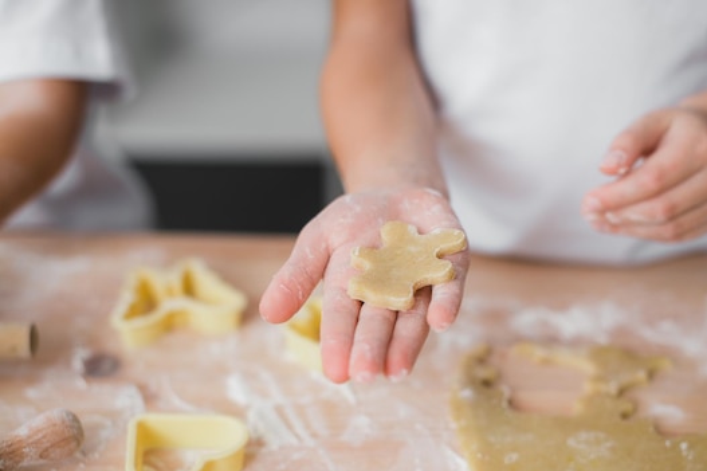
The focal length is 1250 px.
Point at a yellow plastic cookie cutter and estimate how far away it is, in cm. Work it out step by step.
Position in the image: (176, 303)
Endpoints: (112, 313), (243, 295)
Size in the image = sqrt((243 - 112)^2 + (313 - 295)^2) = 132 px
True size: about 8.2 cm
Depth = focal length * true size / size in the image = 1250 * 8.2 / 132 = 77.7 cm
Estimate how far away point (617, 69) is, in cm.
80.0
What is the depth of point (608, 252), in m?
0.860
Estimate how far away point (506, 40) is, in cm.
80.8
